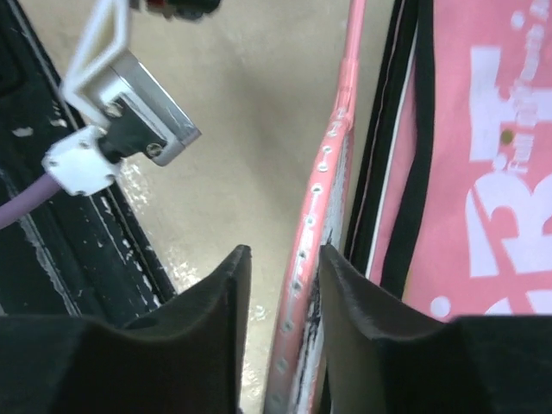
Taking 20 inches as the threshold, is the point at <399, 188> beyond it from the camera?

no

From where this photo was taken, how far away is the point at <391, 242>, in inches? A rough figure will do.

11 inches

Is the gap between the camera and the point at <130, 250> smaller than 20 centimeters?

no

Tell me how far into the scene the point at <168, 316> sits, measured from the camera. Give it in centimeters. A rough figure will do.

8 centimeters

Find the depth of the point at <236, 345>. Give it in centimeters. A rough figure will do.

9 centimeters

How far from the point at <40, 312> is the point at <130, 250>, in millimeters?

84 millimeters

